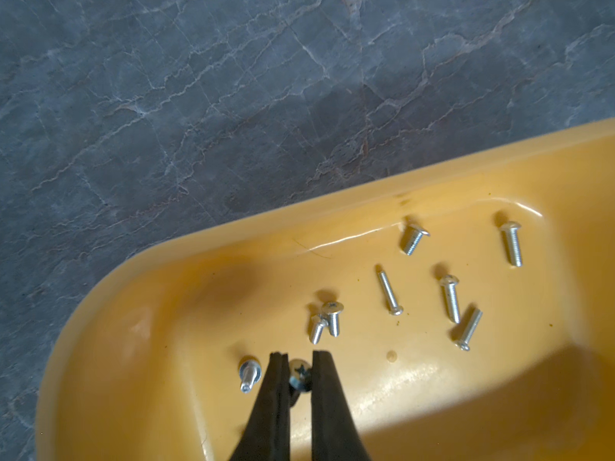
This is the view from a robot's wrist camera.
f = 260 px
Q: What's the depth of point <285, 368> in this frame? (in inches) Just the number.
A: 3.4
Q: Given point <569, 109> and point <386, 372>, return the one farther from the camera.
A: point <569, 109>
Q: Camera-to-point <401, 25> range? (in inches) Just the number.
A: 6.2
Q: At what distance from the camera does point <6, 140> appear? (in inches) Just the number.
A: 5.1
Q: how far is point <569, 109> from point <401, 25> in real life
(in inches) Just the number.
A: 4.6
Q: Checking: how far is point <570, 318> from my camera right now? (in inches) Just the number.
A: 6.2
